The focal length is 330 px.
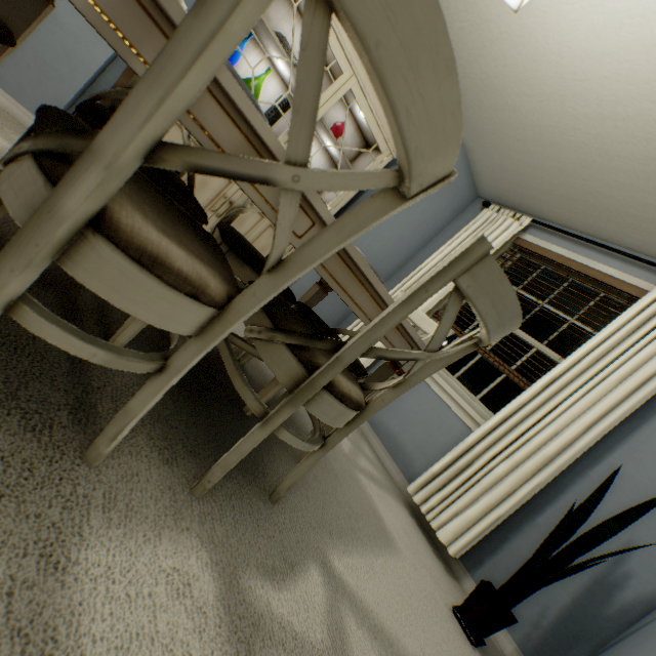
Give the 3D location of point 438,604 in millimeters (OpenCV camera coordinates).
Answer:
(533, 1336, 1587)

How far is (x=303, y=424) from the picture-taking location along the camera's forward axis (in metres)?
1.91

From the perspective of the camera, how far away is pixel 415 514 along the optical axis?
7.79 feet

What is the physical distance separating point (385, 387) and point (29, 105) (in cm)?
244

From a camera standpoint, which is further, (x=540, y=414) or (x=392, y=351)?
(x=540, y=414)

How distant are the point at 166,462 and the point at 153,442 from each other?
0.07 meters

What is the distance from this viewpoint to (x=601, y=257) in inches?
101

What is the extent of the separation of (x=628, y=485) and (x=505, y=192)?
254cm

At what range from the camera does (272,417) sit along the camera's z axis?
87 centimetres

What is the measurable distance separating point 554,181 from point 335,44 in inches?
76.1

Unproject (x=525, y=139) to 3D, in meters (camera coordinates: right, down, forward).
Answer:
(1.51, -1.44, 2.50)

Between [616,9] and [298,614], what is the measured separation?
2.74m

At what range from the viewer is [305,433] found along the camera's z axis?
6.03 ft

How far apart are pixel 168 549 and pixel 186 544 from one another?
0.05 m

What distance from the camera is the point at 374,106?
8.55ft

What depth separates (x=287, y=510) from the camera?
1.17m

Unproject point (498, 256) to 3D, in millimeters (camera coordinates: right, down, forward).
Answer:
(1621, -677, 3115)

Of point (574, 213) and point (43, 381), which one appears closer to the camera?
point (43, 381)

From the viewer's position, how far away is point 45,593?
1.68ft

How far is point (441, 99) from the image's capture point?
458 mm

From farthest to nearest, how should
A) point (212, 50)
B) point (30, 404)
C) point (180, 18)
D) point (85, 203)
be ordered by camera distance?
point (30, 404), point (180, 18), point (85, 203), point (212, 50)

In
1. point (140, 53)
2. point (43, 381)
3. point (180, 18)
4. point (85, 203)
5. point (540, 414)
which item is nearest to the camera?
point (85, 203)

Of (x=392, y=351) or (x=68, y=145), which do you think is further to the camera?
(x=392, y=351)
